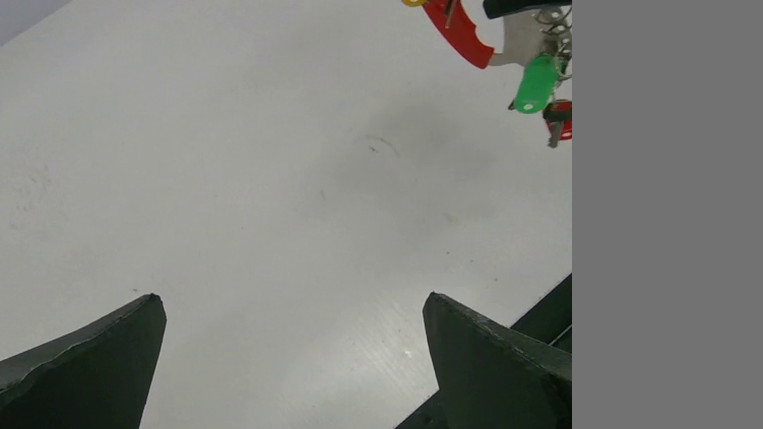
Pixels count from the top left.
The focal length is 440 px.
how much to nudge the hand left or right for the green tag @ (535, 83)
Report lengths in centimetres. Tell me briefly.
15.7 centimetres to the right.
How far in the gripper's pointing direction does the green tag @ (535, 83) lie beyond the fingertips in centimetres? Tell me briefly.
About 19.0 centimetres along the axis.
